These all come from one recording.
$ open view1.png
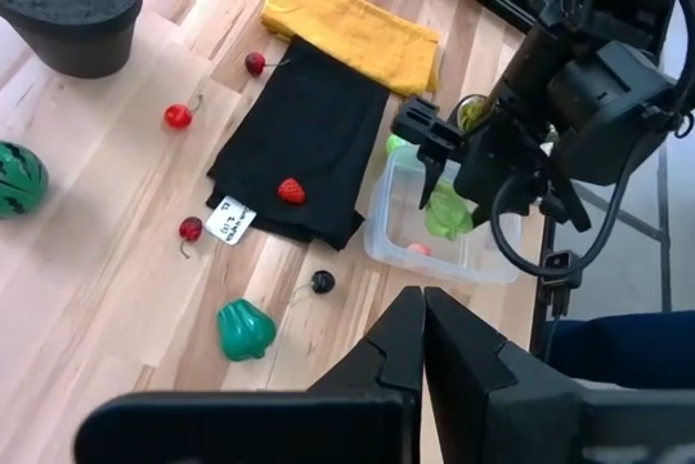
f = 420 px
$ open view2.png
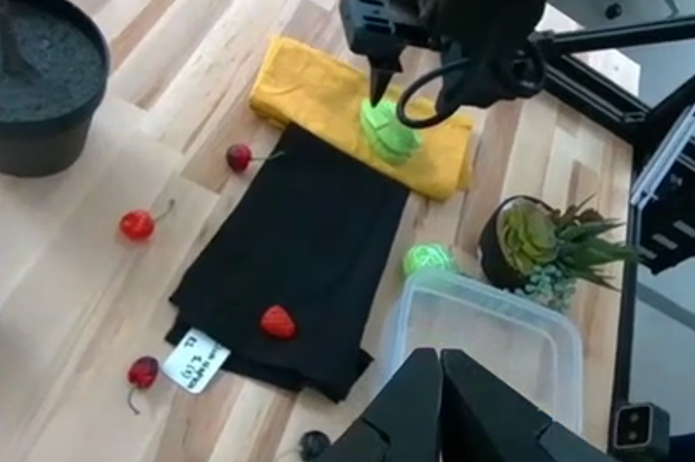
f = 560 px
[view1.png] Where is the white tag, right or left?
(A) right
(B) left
(B) left
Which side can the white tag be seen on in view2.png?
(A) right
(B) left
(B) left
